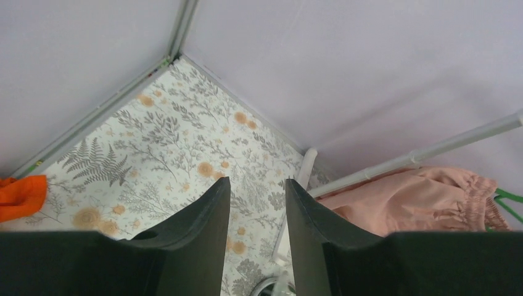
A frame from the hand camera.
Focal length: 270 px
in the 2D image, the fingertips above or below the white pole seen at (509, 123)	below
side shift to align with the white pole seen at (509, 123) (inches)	right 13.7
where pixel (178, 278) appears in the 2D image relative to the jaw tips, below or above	below
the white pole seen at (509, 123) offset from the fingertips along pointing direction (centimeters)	18.5
